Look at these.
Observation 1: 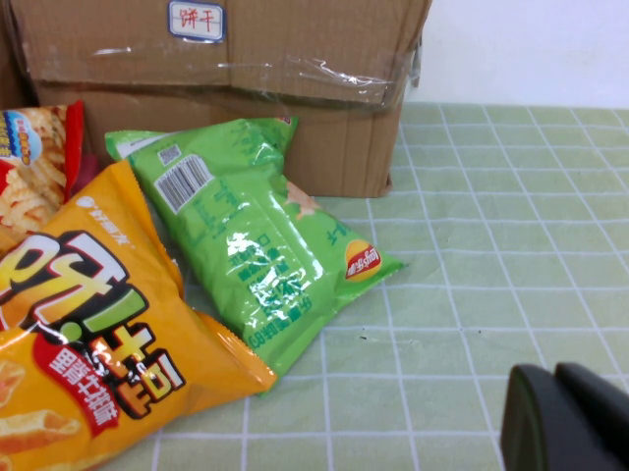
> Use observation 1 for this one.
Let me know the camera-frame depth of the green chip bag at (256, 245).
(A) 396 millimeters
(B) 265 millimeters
A
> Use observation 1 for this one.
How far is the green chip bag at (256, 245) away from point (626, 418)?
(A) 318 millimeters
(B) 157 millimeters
A
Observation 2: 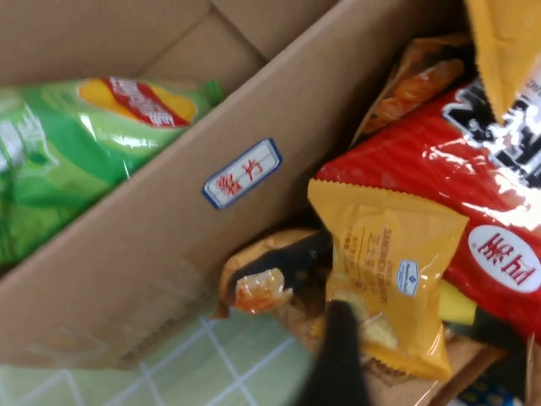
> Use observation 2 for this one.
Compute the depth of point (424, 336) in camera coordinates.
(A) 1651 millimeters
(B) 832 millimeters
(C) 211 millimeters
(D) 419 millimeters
C
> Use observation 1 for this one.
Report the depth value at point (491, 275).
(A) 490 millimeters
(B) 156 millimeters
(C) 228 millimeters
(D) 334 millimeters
A
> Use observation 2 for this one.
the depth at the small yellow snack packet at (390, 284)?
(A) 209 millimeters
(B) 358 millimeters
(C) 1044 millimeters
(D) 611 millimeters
A
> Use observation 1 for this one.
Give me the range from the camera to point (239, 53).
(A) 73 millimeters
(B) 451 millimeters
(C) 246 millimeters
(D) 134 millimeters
B
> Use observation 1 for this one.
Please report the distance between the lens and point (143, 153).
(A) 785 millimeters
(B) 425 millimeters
B
